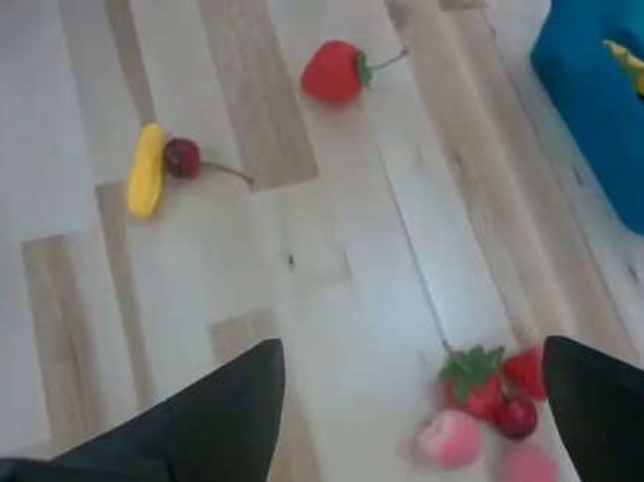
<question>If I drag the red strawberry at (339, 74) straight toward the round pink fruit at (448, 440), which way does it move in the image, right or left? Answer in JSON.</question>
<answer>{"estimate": "right"}</answer>
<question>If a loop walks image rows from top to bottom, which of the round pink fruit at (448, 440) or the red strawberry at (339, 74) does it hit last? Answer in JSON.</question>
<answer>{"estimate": "the round pink fruit"}</answer>
